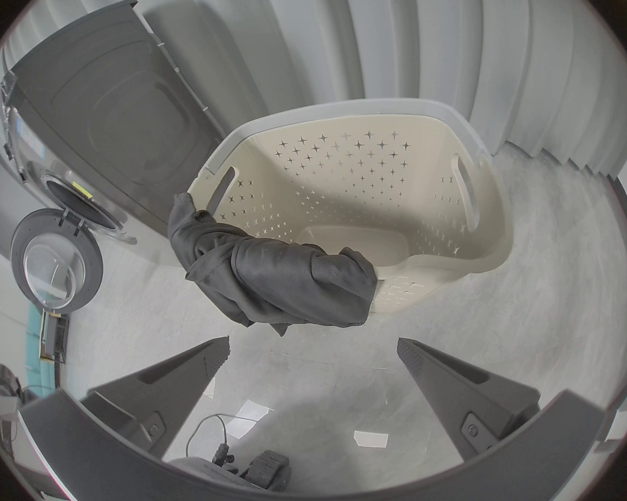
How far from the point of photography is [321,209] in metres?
0.493

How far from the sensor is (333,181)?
1.270 feet

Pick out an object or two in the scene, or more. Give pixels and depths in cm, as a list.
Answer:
- garment (273, 280): 17.8 cm

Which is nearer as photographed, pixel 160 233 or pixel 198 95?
pixel 160 233

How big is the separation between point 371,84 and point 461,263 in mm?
627

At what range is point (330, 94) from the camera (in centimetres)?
47.0

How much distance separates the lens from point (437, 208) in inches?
10.50

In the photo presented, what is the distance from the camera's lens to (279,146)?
327 mm

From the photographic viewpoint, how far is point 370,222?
19.14 inches

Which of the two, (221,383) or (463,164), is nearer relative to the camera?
(463,164)

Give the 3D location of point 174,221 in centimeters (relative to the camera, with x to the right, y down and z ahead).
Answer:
(-18.9, -3.9, 21.0)

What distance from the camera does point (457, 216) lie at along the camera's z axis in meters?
0.198

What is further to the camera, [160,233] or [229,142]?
[160,233]

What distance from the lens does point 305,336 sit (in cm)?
44.3

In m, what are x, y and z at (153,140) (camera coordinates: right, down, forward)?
(-0.372, -0.255, 0.295)

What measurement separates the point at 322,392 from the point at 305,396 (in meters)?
0.046

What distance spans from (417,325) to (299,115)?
1.646 feet

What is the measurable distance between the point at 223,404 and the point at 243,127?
2.328 ft
